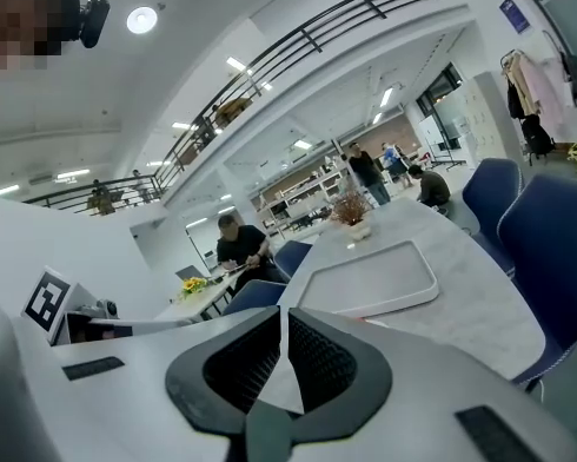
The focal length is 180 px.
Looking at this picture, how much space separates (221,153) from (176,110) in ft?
9.087

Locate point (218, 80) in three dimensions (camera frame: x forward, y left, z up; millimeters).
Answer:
(3634, 1841, 3976)

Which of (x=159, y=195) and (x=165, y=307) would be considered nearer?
(x=165, y=307)

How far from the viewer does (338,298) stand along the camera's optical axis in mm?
488

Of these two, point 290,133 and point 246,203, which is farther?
point 290,133

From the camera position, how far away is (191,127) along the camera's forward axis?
3.331 m

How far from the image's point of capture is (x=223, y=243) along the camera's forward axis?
68.83 inches

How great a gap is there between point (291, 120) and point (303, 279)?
131.87 inches

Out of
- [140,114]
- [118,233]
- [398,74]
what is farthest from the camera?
[140,114]

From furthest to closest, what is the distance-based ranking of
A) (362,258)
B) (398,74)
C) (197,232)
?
1. (197,232)
2. (398,74)
3. (362,258)

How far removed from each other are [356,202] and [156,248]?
539.0 centimetres

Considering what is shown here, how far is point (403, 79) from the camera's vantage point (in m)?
2.922

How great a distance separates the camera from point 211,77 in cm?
340.6

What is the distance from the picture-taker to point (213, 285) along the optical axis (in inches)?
50.52

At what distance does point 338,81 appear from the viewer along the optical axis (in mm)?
2202

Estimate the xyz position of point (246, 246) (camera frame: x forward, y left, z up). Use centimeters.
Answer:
(175.7, 41.9, -16.2)

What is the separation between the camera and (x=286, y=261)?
1002 millimetres

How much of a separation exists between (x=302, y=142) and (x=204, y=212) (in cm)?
371.5

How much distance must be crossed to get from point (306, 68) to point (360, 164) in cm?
185.0

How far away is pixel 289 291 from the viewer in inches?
27.70

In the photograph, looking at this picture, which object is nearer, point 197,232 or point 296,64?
point 296,64

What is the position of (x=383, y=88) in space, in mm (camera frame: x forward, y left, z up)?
(3183, -2246, 3272)

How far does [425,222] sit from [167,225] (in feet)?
19.640
